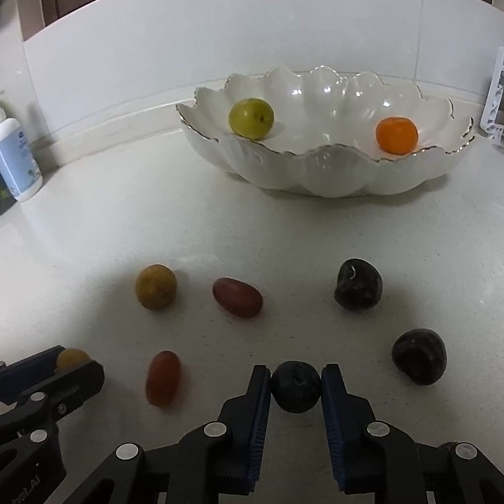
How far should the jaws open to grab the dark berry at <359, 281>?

roughly 2.5 centimeters

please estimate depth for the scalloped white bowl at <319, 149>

roughly 15.1 centimeters

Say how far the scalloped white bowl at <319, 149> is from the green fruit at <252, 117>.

roughly 15.9 centimeters

